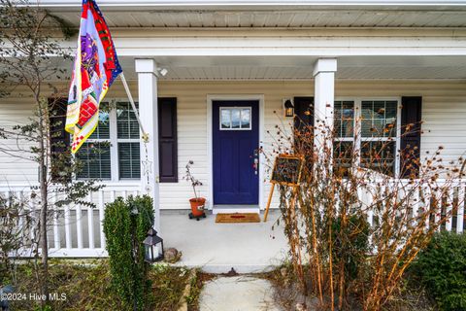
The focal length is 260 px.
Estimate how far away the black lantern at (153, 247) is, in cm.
202.5
